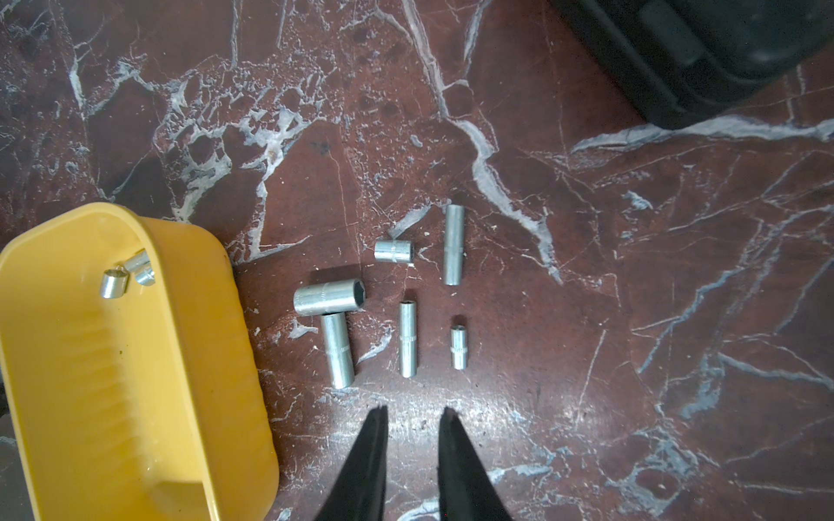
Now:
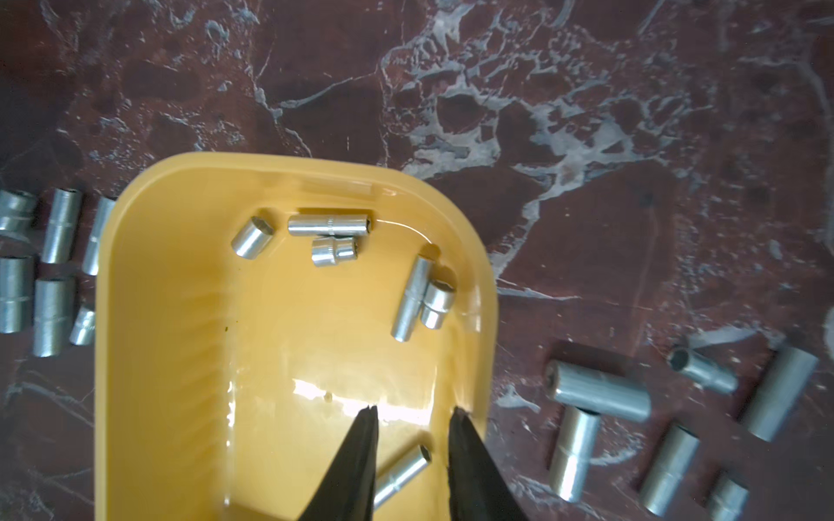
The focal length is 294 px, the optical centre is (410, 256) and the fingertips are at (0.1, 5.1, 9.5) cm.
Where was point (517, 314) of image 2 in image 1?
[279, 265]
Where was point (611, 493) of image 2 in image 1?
[388, 376]
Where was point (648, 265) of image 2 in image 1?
[342, 192]
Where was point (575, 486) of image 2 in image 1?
[342, 376]
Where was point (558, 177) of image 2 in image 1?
[268, 160]
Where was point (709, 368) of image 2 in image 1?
[390, 247]
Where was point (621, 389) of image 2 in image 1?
[335, 288]
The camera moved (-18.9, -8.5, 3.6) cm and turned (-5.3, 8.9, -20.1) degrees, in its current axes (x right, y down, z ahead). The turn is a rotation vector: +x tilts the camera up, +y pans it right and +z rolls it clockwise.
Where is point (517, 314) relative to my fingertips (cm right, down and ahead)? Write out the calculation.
In image 1: (279, 265)
Lens distortion: small
Without the rotation = (279, 265) rotated by (5.3, -8.9, 20.1) degrees = (230, 179)
Parallax in x = 230 - 517 = -287 px
Pixels from centre = 230 - 410 = -180 px
Depth = (focal length * move right - pixels from centre * move ahead) / parallax = (294 * (-18.9) - (-180) * 3.6) / (-287) = (-5556.6 - (-648)) / (-287) = -4908.6 / (-287) = 17.1 cm
Right of the camera ≈ 6.3 cm
Down from the camera ≈ 3.2 cm
Offset = (right, down, depth) - fingertips = (6.3, 3.2, 17.1) - (0.1, 5.1, 9.5) = (6.2, -1.9, 7.6) cm
Would the fingertips close on that exact spot? no
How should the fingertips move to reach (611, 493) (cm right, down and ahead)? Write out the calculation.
In image 1: (388, 376)
Lens distortion: small
Without the rotation = (388, 376) rotated by (5.3, -8.9, 20.1) degrees = (308, 327)
Parallax in x = 308 - 611 = -303 px
Pixels from centre = 308 - 410 = -102 px
Depth = (focal length * move right - pixels from centre * move ahead) / parallax = (294 * (-18.9) - (-102) * 3.6) / (-303) = (-5556.6 - (-367.2)) / (-303) = -5189.4 / (-303) = 17.1 cm
Right of the camera ≈ 11.8 cm
Down from the camera ≈ 12.9 cm
Offset = (right, down, depth) - fingertips = (11.8, 12.9, 17.1) - (0.1, 5.1, 9.5) = (11.7, 7.8, 7.6) cm
Would the fingertips close on that exact spot? no
